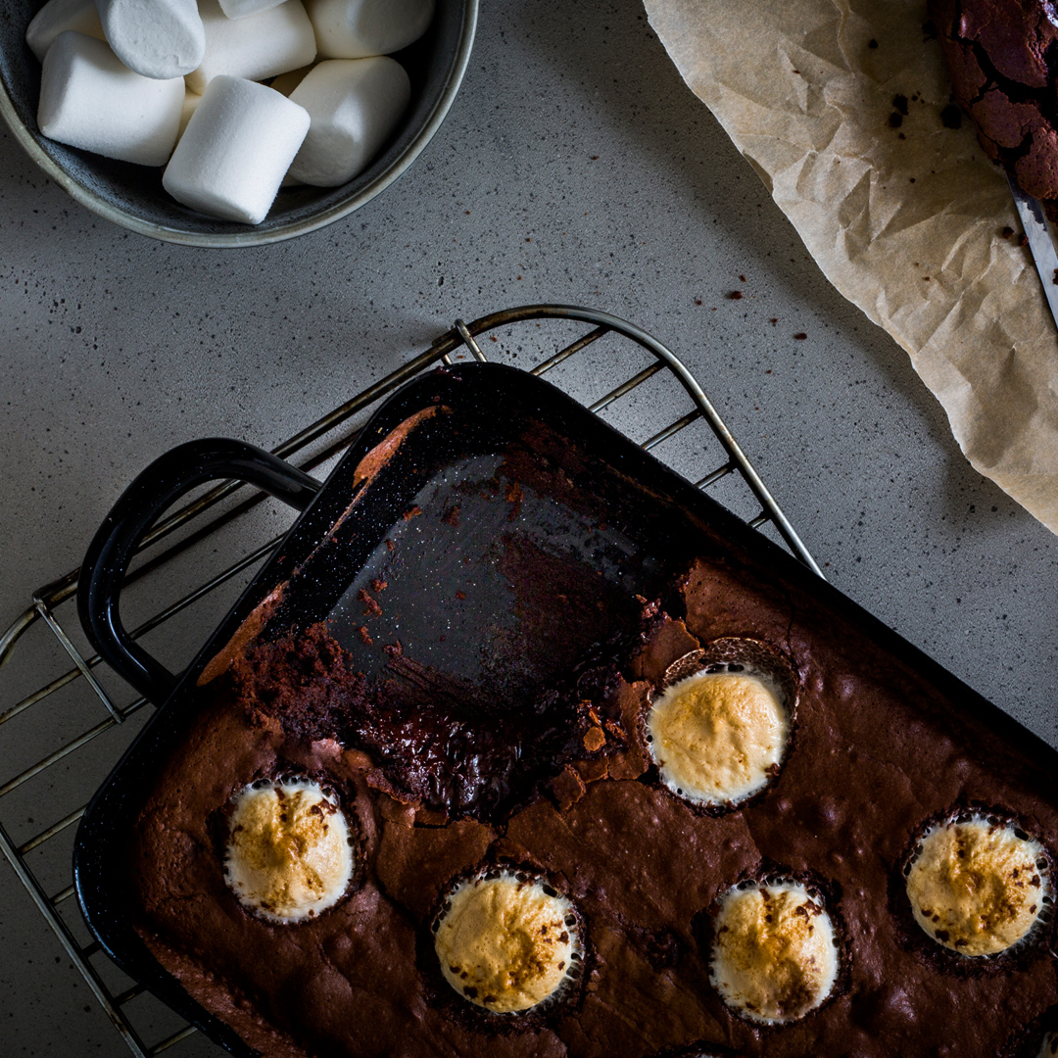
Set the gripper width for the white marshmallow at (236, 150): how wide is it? 0.9 in
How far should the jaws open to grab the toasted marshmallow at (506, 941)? 1.3 in
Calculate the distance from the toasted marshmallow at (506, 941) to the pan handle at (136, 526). 4.6 in
